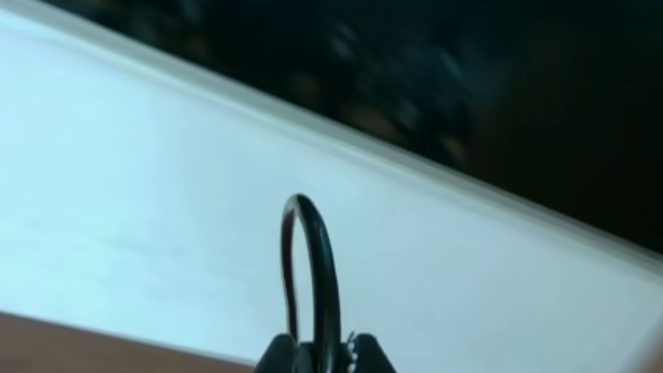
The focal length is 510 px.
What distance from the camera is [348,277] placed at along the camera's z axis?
728 millimetres

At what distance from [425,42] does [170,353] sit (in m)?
0.552

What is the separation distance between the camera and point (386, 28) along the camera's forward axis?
67.2cm

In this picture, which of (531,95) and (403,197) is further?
(531,95)

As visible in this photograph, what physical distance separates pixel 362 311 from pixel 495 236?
0.228 metres

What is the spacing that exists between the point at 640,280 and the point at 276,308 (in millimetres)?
638

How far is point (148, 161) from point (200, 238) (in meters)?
0.120

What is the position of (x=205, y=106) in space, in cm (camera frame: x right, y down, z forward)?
(-14.5, -9.2, 58.1)

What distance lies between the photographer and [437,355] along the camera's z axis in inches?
33.00

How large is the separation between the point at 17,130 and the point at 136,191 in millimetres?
140

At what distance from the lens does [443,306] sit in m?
0.796

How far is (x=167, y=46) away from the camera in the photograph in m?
0.618

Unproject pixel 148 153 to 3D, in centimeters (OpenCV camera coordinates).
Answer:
(-21.3, -3.8, 58.9)

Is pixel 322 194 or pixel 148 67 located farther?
pixel 322 194

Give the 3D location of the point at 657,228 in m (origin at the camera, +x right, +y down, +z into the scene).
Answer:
(0.591, 0.076, 0.917)

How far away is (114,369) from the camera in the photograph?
0.633 m

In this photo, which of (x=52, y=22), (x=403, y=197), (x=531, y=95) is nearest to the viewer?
(x=52, y=22)

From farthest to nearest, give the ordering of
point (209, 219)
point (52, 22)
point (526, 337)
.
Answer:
point (526, 337) > point (209, 219) > point (52, 22)

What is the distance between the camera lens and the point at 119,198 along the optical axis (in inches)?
23.73

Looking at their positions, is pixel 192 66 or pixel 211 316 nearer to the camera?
pixel 192 66

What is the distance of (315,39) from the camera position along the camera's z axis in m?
0.657

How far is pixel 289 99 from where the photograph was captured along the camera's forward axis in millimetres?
674

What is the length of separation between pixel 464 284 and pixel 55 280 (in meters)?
0.574
